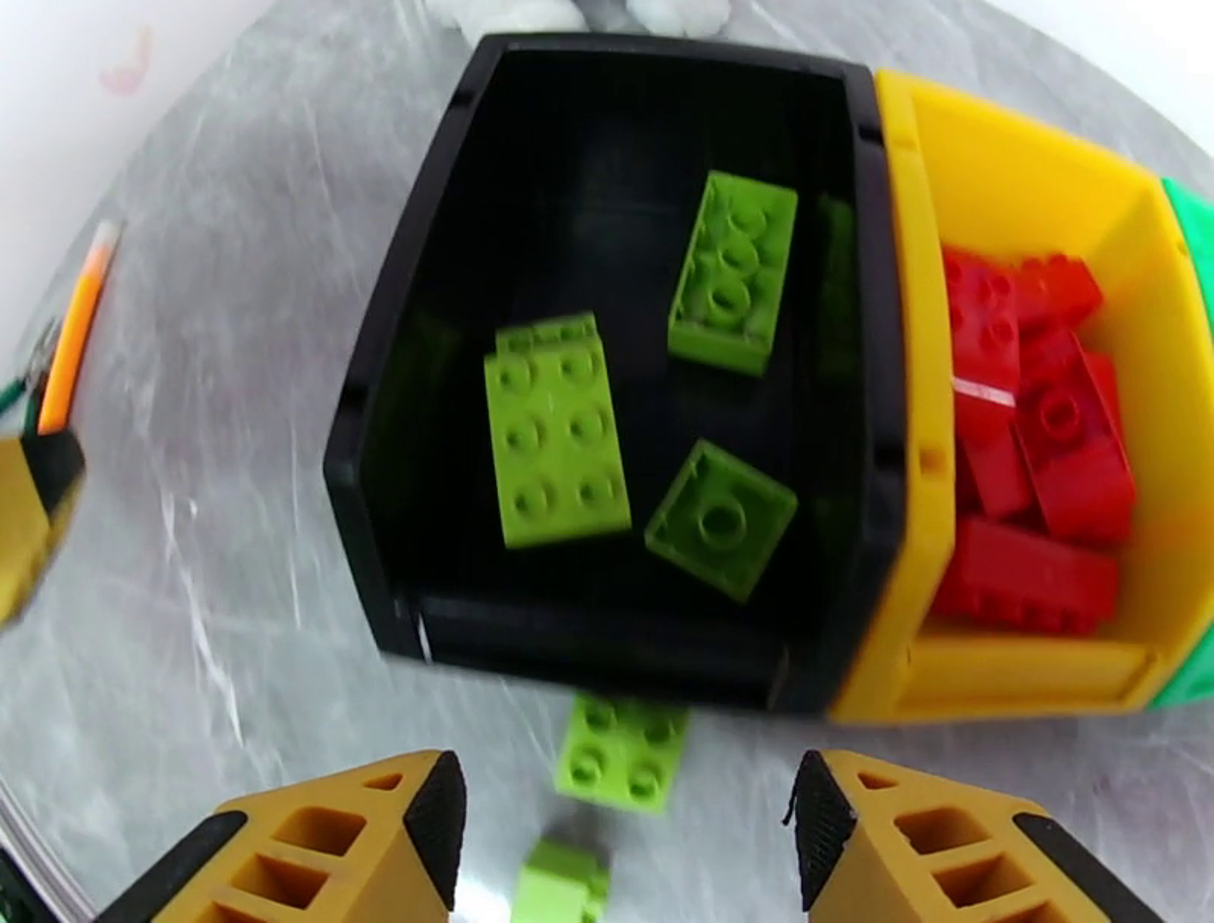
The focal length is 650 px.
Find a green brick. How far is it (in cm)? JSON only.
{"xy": [730, 283], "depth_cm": 19.2}
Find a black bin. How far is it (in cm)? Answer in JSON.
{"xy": [575, 149], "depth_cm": 19.9}
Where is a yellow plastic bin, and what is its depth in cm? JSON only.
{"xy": [996, 184], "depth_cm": 17.0}
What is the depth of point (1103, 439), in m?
0.143
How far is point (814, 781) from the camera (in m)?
0.083
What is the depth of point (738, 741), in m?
0.179
